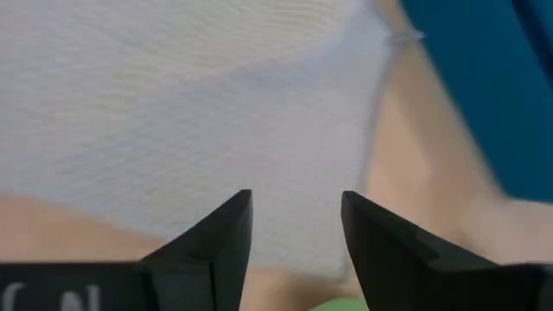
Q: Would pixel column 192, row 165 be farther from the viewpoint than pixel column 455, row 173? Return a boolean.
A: False
